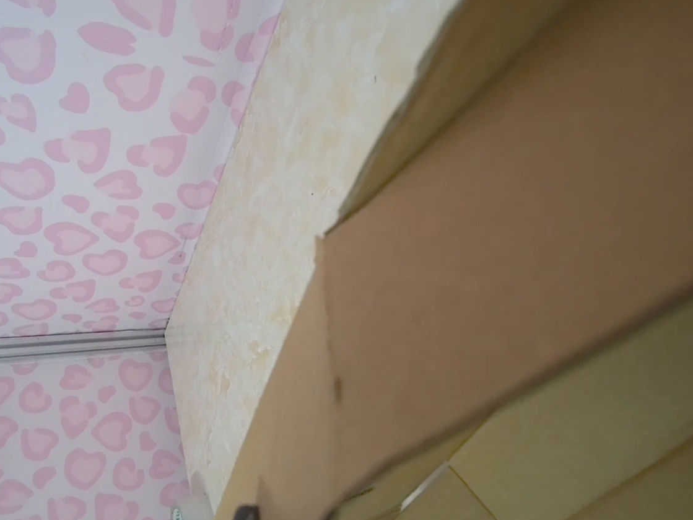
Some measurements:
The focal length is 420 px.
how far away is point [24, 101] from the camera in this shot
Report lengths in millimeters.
406
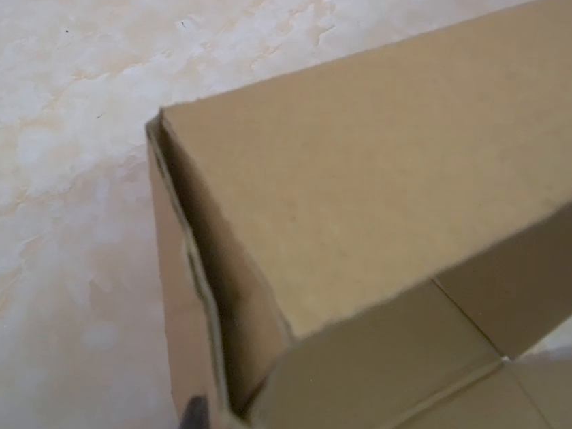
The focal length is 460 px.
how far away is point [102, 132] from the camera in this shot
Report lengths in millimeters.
274
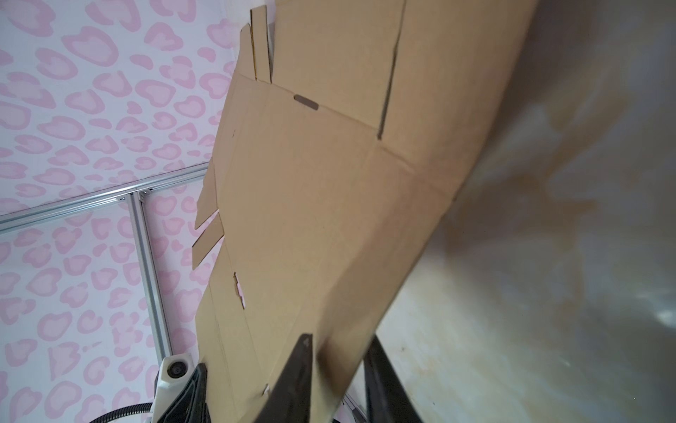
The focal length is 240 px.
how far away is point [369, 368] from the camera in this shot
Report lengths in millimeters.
75
